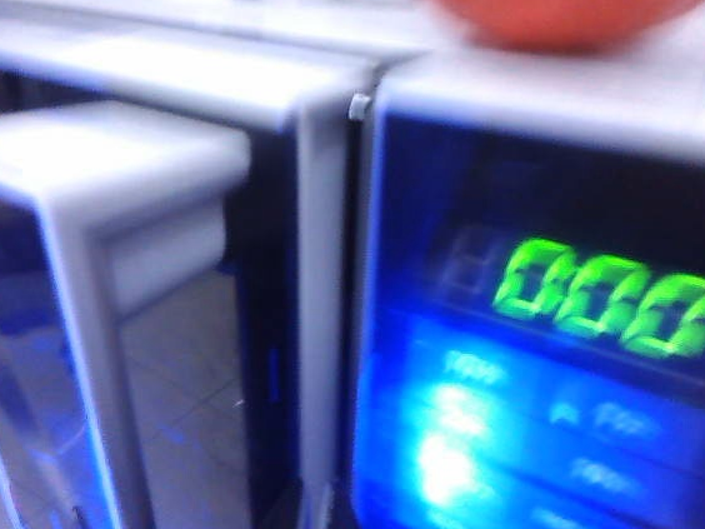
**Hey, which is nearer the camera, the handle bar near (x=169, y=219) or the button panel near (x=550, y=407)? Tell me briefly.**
The handle bar, it seems.

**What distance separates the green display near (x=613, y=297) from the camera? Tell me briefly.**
Approximately 3.6 inches.

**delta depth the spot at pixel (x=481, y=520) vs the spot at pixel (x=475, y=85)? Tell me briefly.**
1.2 inches farther.

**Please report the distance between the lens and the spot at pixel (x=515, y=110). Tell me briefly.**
Roughly 3.6 inches from the viewpoint.

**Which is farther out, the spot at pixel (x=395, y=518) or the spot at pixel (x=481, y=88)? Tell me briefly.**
Looks like the spot at pixel (x=395, y=518).

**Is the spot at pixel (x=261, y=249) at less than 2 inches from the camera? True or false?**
false

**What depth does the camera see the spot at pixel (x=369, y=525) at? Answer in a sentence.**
The depth is 5.9 inches.

